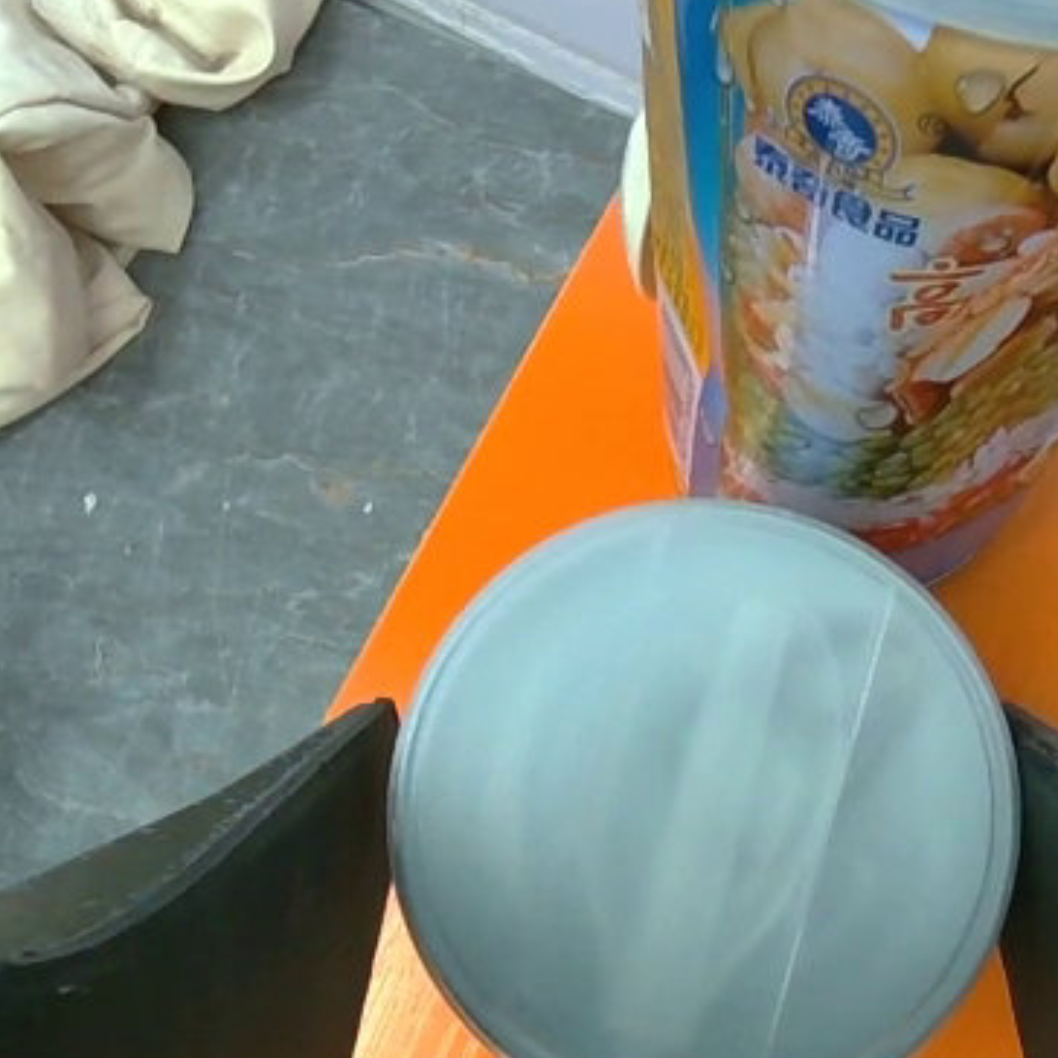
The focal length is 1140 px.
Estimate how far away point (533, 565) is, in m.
0.125
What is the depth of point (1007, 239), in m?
0.091
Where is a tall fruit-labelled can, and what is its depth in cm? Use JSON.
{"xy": [951, 161], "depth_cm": 8.2}
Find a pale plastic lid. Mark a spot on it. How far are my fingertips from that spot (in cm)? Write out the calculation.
Where the fingertips would meet: at (683, 742), depth ≈ 14.9 cm
Pale plastic lid: at (707, 797), depth ≈ 11.9 cm
Ahead = object depth - fingertip depth = 11.9 - 14.9 = -3.0 cm
Right of the fingertips ≈ 0.3 cm
Down from the fingertips ≈ 0.2 cm
Distance = √(ahead² + right² + down²) = √((-3.0)² + 0.3² + 0.2²) = 3.0 cm
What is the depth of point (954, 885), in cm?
11.7
